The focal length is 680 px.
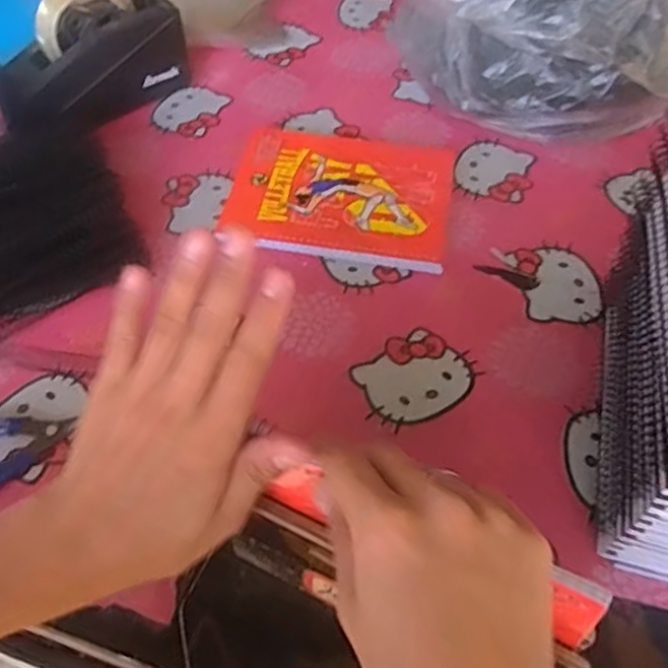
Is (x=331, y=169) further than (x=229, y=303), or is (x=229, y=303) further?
(x=331, y=169)

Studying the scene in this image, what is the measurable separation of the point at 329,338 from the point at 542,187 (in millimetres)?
270

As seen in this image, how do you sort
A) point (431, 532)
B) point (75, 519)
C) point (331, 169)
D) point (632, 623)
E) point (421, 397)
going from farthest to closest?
point (331, 169) → point (421, 397) → point (632, 623) → point (75, 519) → point (431, 532)

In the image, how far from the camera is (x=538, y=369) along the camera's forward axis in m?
0.54

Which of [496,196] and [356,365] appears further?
[496,196]

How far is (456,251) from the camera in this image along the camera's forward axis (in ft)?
1.97

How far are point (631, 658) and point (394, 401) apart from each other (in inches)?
8.33

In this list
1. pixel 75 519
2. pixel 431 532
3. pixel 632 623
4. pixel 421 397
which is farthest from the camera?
pixel 421 397

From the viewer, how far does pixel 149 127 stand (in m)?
0.70

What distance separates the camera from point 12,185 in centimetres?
57.7

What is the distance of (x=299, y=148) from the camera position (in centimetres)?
66.3

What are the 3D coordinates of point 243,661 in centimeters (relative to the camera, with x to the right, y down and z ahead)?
(-5.4, 19.2, 41.6)

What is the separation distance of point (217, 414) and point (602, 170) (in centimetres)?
50.8

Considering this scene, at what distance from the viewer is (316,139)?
0.68 m

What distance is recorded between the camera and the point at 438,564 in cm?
26.1

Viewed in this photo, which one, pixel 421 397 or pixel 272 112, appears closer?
pixel 421 397

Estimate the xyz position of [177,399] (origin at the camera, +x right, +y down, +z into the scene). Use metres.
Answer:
(-0.072, 0.030, 0.315)

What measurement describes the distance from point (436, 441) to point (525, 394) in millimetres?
82

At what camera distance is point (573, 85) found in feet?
2.02

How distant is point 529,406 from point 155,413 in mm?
305

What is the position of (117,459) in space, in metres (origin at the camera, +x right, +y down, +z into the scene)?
(-0.100, 0.057, 0.314)

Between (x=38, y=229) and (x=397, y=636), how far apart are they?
0.46 metres

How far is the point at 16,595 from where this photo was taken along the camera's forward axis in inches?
12.23
